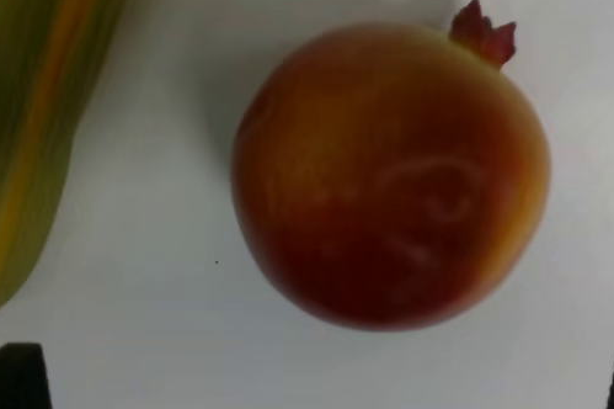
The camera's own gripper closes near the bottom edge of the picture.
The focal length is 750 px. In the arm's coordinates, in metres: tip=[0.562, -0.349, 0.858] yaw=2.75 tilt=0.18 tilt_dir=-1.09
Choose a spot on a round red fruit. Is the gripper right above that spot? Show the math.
Round red fruit: pixel (390, 174)
Going straight down, the gripper lands at: (358, 286)
Offset right in the image ~ 0.006 m
Offset up in the image ~ 0.025 m
Image right, in the arm's axes = (cos(yaw), sin(yaw)) = (cos(2.75), sin(2.75)) = (-0.924, 0.382)
Image up, in the arm's axes = (-sin(yaw), cos(yaw)) = (-0.382, -0.924)
Move = offset right * image right + offset up * image up = 0.006 * (-0.924, 0.382) + 0.025 * (-0.382, -0.924) = (-0.015, -0.021) m
Goal = tip + move = (0.562, -0.349) + (-0.015, -0.021) = (0.547, -0.370) m
Distance to move = sqrt((-0.015)**2 + (-0.021)**2) = 0.026 m
Lined up (within 0.02 m)? 0.026 >= 0.02, so no
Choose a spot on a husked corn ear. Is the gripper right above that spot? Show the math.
Husked corn ear: pixel (14, 93)
Going straight down, the gripper lands at: (358, 286)
Offset right in the image ~ -0.092 m
Offset up in the image ~ 0.034 m
Image right, in the arm's axes = (cos(yaw), sin(yaw)) = (cos(2.75), sin(2.75)) = (-0.924, 0.382)
Image up, in the arm's axes = (-sin(yaw), cos(yaw)) = (-0.382, -0.924)
Move = offset right * image right + offset up * image up = -0.092 * (-0.924, 0.382) + 0.034 * (-0.382, -0.924) = (0.072, -0.067) m
Goal = tip + move = (0.562, -0.349) + (0.072, -0.067) = (0.634, -0.416) m
Distance to move = sqrt(0.072**2 + (-0.067)**2) = 0.098 m
Lined up (within 0.02 m)? 0.098 >= 0.02, so no
